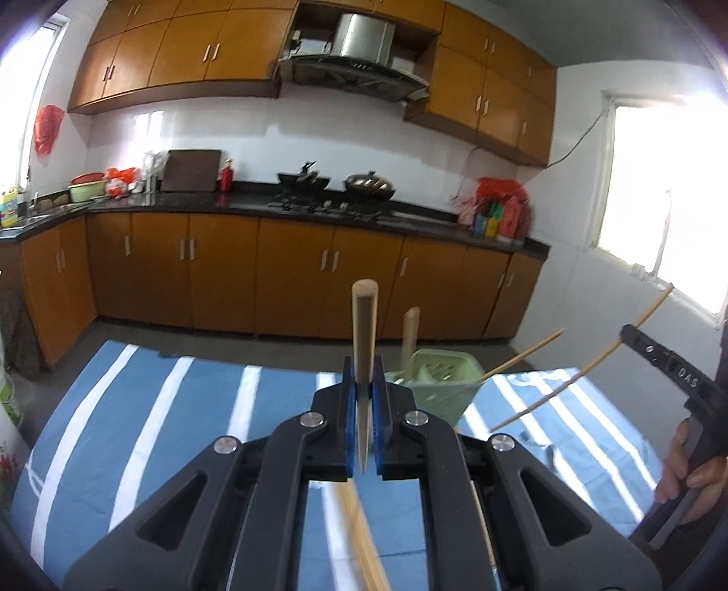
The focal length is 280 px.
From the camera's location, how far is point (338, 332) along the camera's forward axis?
1632 millimetres

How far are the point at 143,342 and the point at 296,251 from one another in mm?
1060

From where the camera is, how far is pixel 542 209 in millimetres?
1783

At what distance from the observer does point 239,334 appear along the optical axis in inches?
61.13

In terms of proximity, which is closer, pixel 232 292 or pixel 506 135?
pixel 232 292

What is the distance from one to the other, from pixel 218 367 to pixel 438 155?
6.622ft

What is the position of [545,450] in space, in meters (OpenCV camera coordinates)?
(0.334, 0.282, 0.374)

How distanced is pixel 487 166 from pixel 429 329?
55.74 inches

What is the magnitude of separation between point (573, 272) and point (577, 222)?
0.35 meters

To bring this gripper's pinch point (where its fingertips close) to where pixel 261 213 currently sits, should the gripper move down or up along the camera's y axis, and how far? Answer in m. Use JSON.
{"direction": "up", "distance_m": 0.436}

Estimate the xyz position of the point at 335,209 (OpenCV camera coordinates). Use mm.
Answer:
(-150, -469, 1457)

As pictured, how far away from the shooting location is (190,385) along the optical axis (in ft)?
1.24

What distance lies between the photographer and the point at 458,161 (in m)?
1.90

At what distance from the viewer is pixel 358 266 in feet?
4.86

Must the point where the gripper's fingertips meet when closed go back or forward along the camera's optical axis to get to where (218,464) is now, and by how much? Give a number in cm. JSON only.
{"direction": "back", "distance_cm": 7.5}

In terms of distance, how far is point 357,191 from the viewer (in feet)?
5.02

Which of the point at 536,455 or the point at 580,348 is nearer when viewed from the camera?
the point at 536,455

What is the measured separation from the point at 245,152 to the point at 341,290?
1136 millimetres

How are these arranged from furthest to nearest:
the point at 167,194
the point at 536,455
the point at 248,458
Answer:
the point at 167,194
the point at 536,455
the point at 248,458

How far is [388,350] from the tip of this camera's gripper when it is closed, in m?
1.62

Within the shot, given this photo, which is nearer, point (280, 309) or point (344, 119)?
point (280, 309)

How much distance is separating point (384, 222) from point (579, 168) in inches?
59.54

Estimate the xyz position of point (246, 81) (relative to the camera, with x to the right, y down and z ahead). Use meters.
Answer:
(-0.643, -1.186, 1.095)

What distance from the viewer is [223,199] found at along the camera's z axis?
54.26 inches

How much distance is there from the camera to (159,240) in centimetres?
115.6

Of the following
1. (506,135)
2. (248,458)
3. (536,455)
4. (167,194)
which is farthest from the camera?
(506,135)

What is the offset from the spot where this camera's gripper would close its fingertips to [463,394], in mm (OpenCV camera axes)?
(128, 89, 193)
